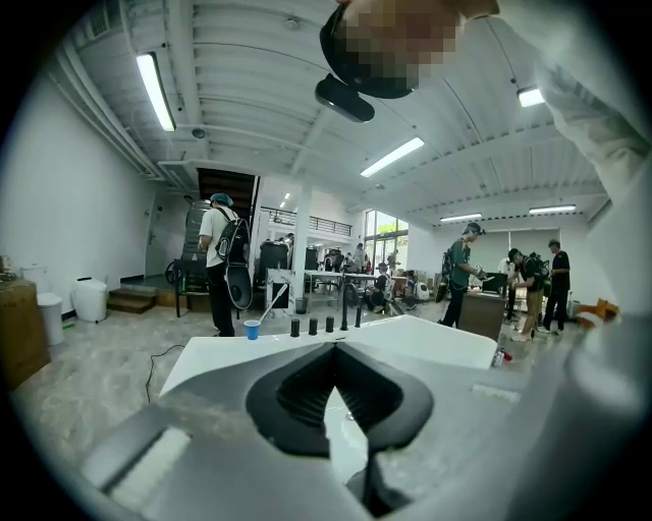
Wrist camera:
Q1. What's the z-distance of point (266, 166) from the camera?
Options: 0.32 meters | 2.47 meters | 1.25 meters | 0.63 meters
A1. 2.47 meters

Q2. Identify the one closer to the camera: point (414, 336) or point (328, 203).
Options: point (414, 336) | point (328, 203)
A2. point (414, 336)

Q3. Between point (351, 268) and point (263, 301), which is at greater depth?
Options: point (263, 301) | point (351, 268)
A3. point (351, 268)

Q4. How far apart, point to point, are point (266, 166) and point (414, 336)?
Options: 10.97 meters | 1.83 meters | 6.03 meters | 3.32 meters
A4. 3.32 meters

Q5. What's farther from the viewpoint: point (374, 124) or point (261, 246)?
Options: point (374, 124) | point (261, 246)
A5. point (261, 246)

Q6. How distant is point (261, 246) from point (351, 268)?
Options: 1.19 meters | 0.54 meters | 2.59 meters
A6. 2.59 meters

